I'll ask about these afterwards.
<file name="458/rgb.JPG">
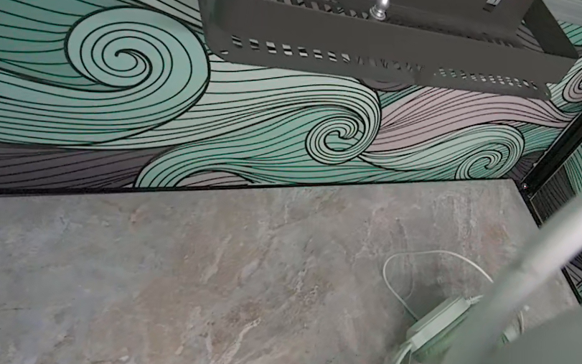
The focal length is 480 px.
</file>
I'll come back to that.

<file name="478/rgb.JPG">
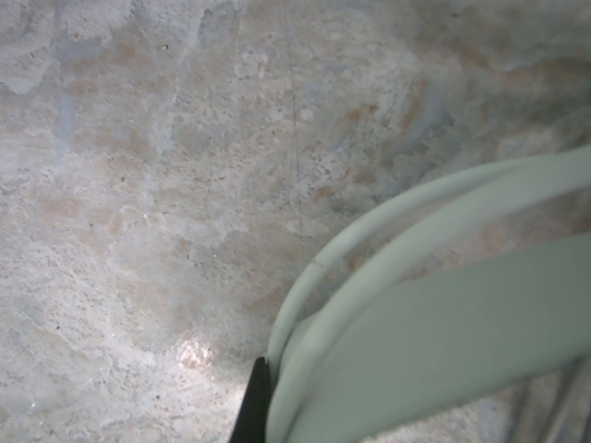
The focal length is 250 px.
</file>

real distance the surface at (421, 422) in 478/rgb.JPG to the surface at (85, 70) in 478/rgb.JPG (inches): 8.2
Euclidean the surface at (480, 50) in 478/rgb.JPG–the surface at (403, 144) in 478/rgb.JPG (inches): 1.7
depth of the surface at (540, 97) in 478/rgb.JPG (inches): 4.2
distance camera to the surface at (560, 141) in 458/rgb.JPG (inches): 35.2
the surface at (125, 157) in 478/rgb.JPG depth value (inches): 4.3
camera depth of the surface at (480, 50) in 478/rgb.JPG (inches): 4.2
